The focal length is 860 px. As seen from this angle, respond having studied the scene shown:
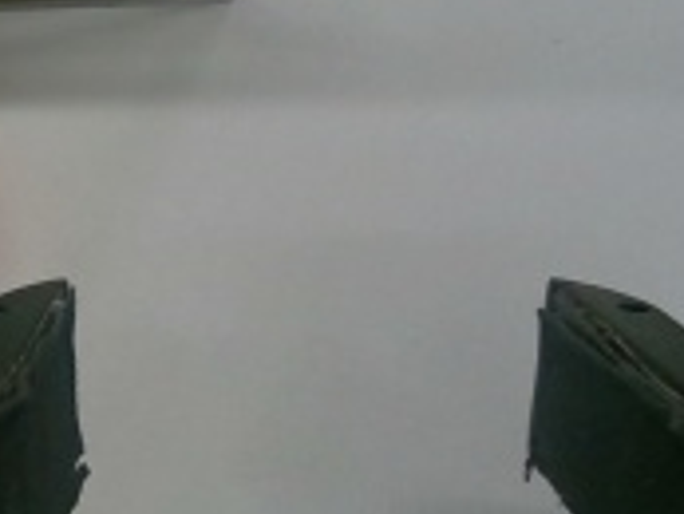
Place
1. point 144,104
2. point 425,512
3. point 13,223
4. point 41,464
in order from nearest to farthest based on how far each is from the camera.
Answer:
1. point 41,464
2. point 425,512
3. point 13,223
4. point 144,104

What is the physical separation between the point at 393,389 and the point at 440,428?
0.011 metres

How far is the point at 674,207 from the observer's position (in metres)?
0.168

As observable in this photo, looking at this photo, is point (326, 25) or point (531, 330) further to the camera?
point (326, 25)

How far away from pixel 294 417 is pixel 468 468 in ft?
0.097

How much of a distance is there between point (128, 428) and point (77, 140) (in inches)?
3.17

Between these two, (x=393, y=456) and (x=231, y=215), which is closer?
(x=393, y=456)

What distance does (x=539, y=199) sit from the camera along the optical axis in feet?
0.564

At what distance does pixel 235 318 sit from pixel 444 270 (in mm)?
40

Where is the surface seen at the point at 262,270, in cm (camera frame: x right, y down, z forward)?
(-1.6, 0.3, 16.6)

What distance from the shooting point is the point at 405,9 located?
0.214 m

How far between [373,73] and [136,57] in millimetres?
61

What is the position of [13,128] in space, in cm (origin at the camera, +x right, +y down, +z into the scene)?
(-8.0, -3.1, 20.2)

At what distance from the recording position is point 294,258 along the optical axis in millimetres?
168

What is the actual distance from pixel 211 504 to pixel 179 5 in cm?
14.1

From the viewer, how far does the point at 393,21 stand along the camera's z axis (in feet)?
0.695

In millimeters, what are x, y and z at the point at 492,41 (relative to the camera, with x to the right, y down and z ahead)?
(33, -49, 204)

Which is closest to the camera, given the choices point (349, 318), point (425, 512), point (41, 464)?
point (41, 464)

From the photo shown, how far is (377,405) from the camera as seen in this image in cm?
14.6

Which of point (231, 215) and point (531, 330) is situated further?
point (231, 215)

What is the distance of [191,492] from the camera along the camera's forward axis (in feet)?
0.453

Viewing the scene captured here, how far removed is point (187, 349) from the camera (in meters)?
0.156

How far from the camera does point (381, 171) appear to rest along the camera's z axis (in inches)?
7.10
